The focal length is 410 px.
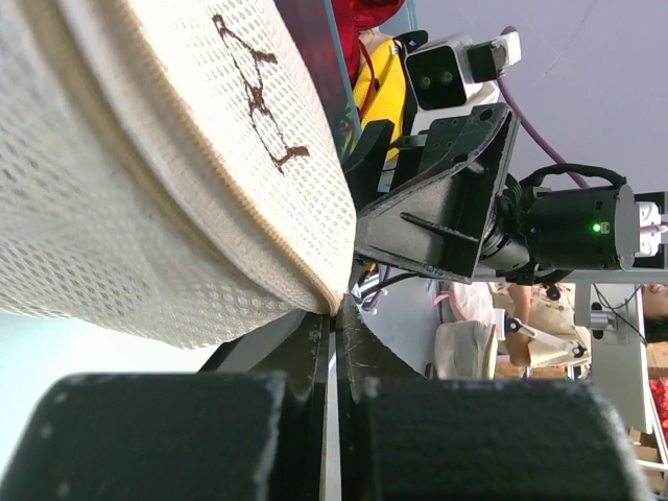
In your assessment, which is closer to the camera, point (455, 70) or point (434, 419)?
point (434, 419)

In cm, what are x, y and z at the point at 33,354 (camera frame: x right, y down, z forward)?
(-14.0, 4.9, 18.8)

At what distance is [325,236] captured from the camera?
12.3cm

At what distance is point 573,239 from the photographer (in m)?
0.25

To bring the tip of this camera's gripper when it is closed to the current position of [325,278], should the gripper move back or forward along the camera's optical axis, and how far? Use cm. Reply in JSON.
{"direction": "back", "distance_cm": 3.0}

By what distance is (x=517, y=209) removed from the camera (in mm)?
270

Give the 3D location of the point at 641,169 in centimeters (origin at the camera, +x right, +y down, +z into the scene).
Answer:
(51.6, -13.4, 67.5)

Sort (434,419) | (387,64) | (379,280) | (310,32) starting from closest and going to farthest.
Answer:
1. (434,419)
2. (310,32)
3. (387,64)
4. (379,280)

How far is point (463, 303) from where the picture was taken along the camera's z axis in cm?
89.6

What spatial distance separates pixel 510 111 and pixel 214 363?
0.819ft

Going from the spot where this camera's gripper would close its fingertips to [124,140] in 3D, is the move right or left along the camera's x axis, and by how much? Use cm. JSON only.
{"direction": "left", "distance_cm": 4.5}

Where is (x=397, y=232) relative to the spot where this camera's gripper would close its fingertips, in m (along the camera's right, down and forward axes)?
(0.031, -0.026, 0.040)

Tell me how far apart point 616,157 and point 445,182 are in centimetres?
64.0

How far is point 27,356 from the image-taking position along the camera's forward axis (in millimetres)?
186

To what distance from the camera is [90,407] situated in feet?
0.11

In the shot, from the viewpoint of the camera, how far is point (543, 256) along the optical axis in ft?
0.89

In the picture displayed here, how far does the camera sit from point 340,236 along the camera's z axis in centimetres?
12.9

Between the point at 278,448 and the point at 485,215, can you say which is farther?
the point at 485,215

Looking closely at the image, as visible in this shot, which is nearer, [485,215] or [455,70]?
[485,215]

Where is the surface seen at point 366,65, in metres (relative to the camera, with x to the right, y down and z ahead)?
(0.031, -0.178, 0.392)

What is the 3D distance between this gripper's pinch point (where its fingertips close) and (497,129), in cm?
13.3

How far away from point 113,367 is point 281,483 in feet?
0.73

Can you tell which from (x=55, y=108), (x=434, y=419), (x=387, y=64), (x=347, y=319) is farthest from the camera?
(x=387, y=64)

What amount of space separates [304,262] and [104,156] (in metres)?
0.06

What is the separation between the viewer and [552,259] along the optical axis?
269 millimetres

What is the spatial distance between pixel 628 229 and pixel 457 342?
2.023 feet

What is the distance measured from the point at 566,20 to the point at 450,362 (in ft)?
2.00
